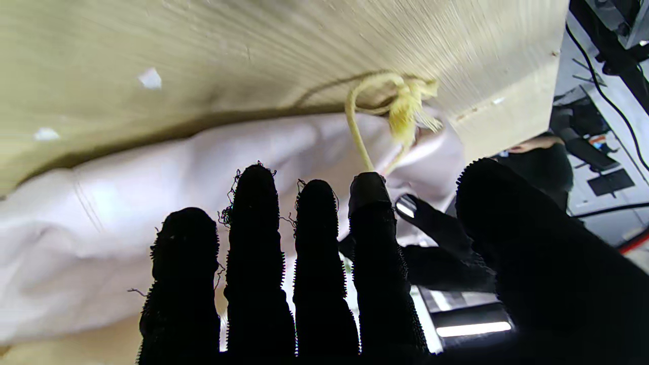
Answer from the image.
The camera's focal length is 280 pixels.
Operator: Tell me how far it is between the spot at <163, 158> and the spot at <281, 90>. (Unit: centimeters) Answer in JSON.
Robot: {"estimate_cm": 7.6}
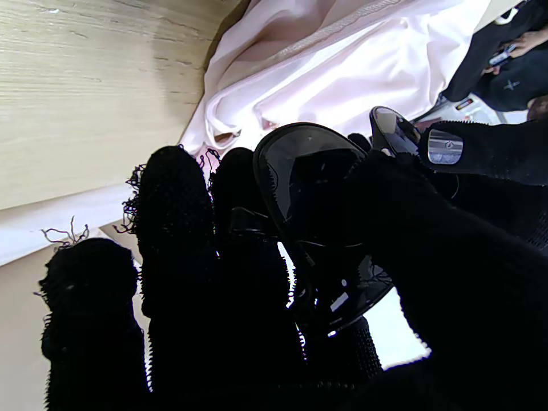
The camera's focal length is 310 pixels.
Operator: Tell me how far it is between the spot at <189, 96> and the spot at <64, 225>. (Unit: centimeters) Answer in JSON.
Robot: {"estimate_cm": 27.5}
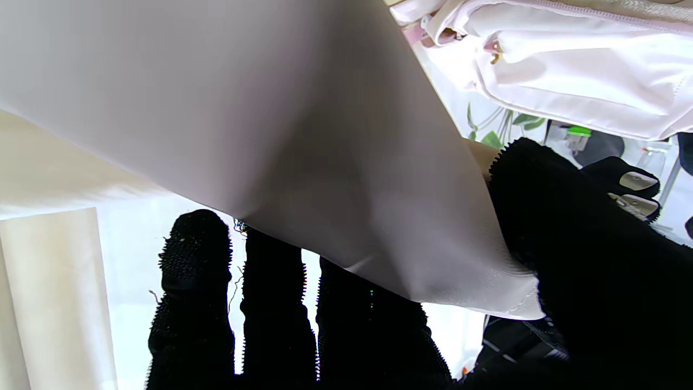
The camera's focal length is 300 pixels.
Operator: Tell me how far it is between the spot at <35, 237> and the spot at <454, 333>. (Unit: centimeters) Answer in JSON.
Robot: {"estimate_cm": 118.5}
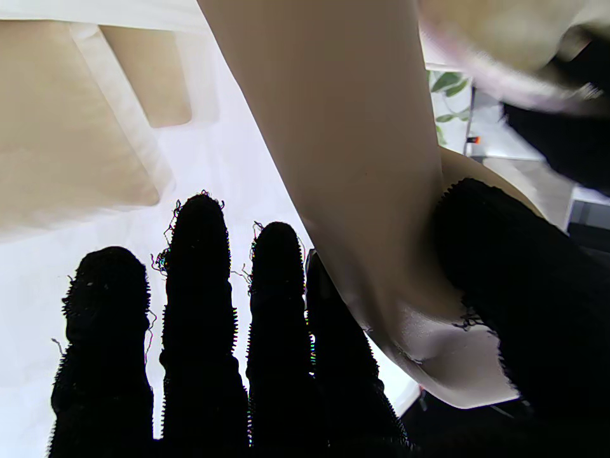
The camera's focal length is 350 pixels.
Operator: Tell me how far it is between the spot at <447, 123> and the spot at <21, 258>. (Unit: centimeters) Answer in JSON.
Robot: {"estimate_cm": 100.4}
